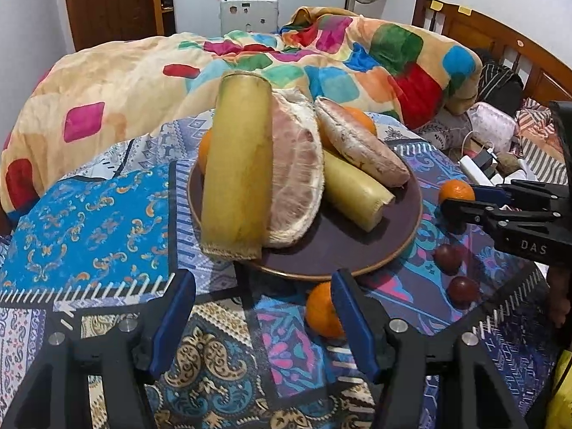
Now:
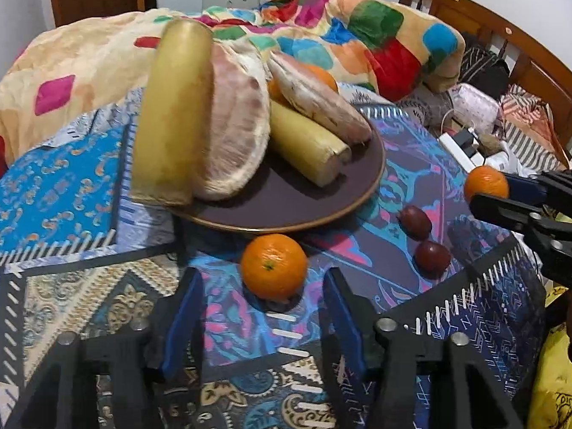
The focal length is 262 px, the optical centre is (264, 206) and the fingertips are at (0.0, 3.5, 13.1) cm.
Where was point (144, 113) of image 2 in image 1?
[217, 171]
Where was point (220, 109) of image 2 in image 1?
[279, 162]
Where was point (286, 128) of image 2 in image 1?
[337, 178]
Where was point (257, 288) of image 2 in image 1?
[322, 329]
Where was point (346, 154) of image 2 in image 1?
[392, 202]
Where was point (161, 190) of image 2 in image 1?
[239, 247]
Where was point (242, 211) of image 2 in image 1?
[301, 257]
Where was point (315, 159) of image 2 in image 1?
[365, 209]
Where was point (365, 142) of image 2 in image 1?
[404, 185]
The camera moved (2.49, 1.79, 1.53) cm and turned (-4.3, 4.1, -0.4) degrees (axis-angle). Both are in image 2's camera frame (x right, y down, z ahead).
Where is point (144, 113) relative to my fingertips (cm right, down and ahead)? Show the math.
Match in image 1: (217, 171)
Lens distortion: too large to triangulate
Depth by eye ≈ 11.5 cm
Right of the camera ≈ -5.9 cm
Down from the camera ≈ -4.6 cm
Offset = (right, down, depth) - fingertips = (-5.9, -4.6, 11.5) - (0.0, 3.5, 13.1) = (-5.9, -8.1, -1.6) cm
Would closing now pinch that exact spot? no
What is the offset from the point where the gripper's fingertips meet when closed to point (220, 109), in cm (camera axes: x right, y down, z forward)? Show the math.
Match in image 1: (279, 162)
Lens distortion: small
Corrected for the turn = (279, 162) rotated by (4.3, -4.1, 0.4) degrees = (261, 142)
Disparity in x = 261 - 220 = 41 px
Pixels from centre = 261 - 264 = -3 px
Depth = (focal length × move right - pixels from centre × move ahead) / disparity = (262 × 2.49 - (-3) × 1.53) / 41 = (652.38 - (-4.59)) / 41 = 656.97 / 41 = 16.0 cm
Right of the camera ≈ -2.8 cm
Down from the camera ≈ -6.3 cm
Offset = (right, down, depth) - fingertips = (-2.8, -6.3, 16.0) - (0.0, 3.5, 13.1) = (-2.8, -9.8, 2.9) cm
Would closing now pinch that exact spot? no
